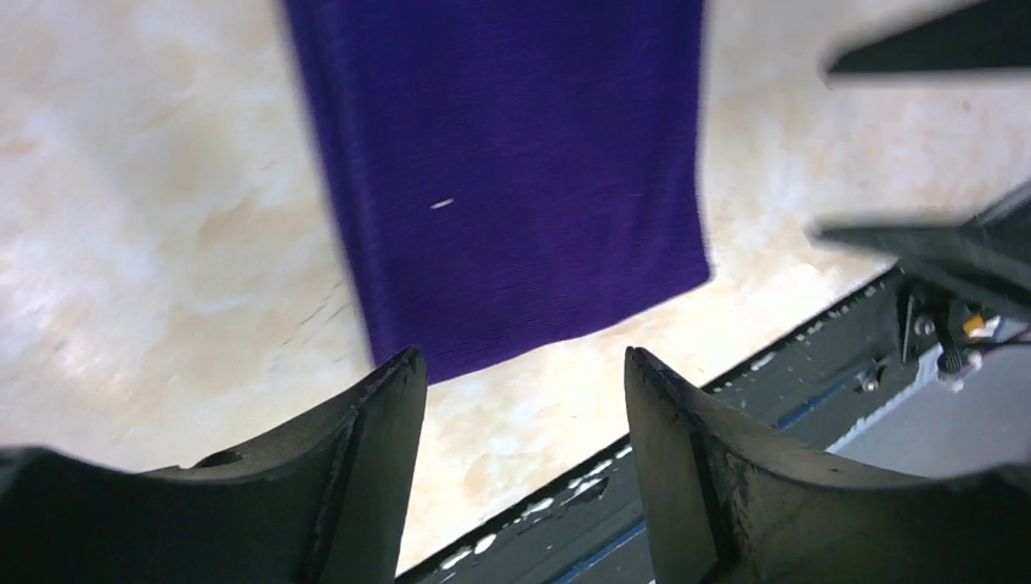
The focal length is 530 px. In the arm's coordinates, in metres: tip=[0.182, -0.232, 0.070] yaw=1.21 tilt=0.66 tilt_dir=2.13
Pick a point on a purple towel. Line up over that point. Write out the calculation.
Purple towel: pixel (506, 108)
Where the gripper would land: (462, 298)
Offset right in the picture ≈ 0.017 m
Offset up in the picture ≈ 0.066 m
Picture right, in the arm's axes = (cos(yaw), sin(yaw)) = (cos(1.21), sin(1.21)) = (0.353, 0.936)
Picture up, in the arm's axes = (-sin(yaw), cos(yaw)) = (-0.936, 0.353)
Move = offset right · picture right + offset up · picture up = 0.017 · (0.353, 0.936) + 0.066 · (-0.936, 0.353) = (-0.056, 0.039) m
Target = tip + move = (0.182, -0.232) + (-0.056, 0.039) = (0.126, -0.193) m
Distance to move = √((-0.056)² + 0.039²) = 0.068 m
Lined up already (within 0.02 m)? 0.068 ≥ 0.02, so no
